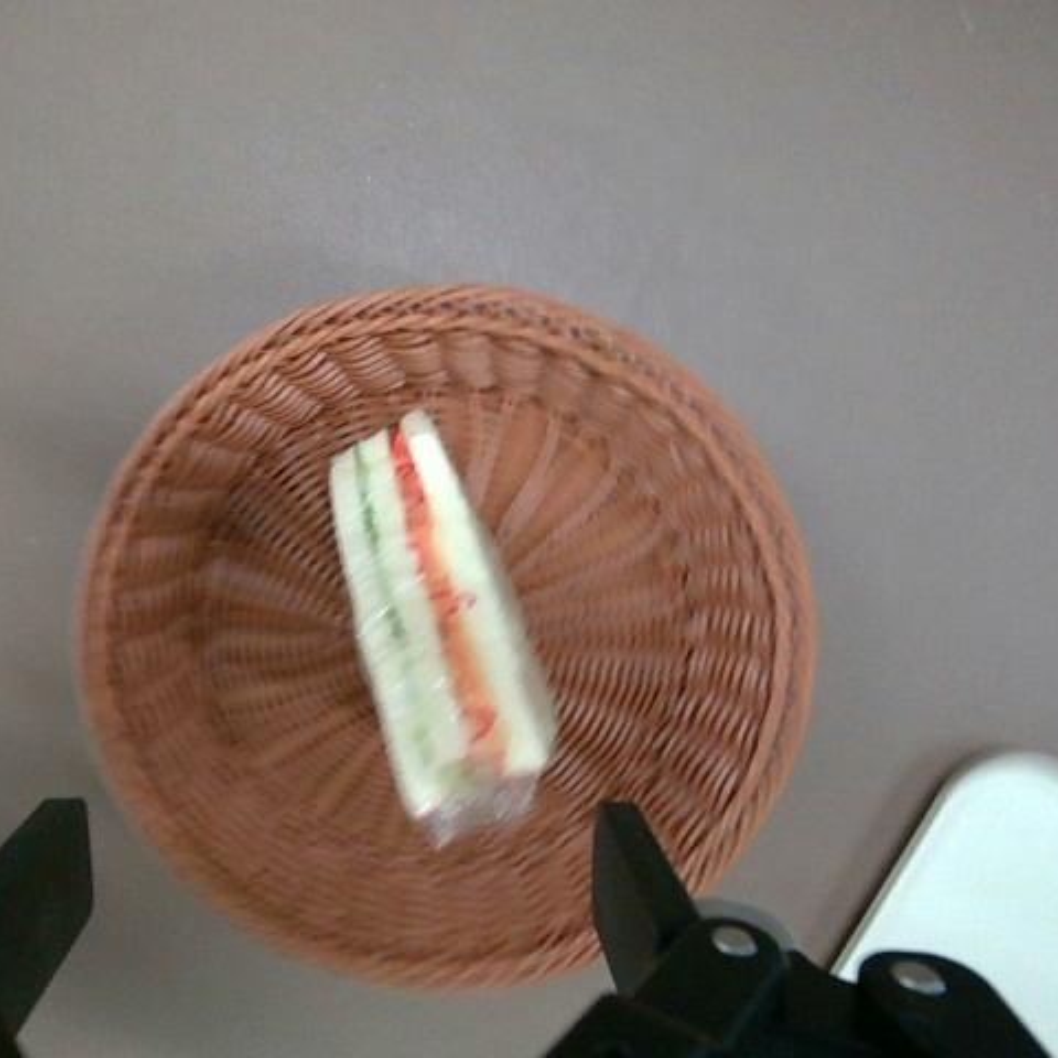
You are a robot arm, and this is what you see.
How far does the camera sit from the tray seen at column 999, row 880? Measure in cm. 40.2 centimeters
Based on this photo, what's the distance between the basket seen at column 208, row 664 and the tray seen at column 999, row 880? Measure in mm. 385 millimeters
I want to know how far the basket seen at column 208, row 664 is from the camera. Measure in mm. 387 millimeters
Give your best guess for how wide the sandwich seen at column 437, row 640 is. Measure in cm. 5.7 centimeters
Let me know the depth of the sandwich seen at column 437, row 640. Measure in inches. 11.3 inches
